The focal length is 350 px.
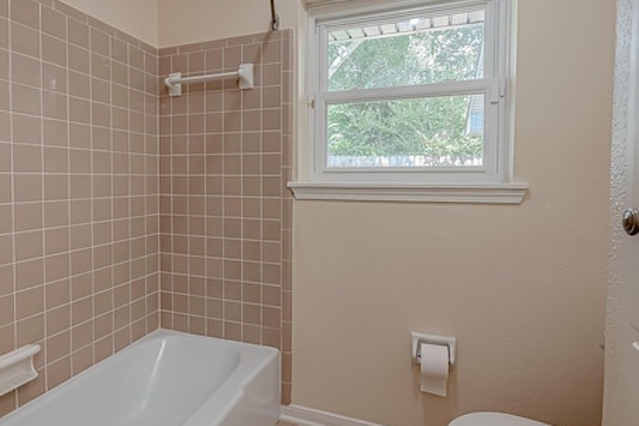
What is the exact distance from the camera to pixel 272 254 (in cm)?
175

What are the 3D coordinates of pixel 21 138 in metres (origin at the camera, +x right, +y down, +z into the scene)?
(-1.09, -0.27, 1.18)

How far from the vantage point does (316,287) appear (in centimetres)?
172

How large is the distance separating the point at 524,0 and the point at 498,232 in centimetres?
89

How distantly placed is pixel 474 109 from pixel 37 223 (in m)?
1.84

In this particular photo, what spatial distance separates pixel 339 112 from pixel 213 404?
1377mm

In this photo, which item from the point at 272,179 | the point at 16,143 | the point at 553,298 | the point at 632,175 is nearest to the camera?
the point at 632,175

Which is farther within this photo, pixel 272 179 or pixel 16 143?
pixel 272 179

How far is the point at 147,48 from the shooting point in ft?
5.73

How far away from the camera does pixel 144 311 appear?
1.85 meters

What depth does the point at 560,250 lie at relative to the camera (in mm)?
1413

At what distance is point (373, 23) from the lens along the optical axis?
166cm

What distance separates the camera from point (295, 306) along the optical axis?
176 centimetres

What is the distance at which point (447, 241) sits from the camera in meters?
1.53

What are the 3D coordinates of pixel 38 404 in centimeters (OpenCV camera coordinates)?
(-106, 71, 129)

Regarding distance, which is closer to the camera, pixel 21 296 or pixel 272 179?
pixel 21 296

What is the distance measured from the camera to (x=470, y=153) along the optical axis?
5.21ft

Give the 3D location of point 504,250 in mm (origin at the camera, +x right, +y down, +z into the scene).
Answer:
(719, 139, 1465)

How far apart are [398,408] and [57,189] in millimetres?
1731

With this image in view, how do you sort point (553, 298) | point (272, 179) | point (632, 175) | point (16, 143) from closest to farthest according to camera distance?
1. point (632, 175)
2. point (16, 143)
3. point (553, 298)
4. point (272, 179)

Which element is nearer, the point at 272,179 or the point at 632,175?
the point at 632,175

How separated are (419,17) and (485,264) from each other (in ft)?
3.72

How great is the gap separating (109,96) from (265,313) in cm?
129
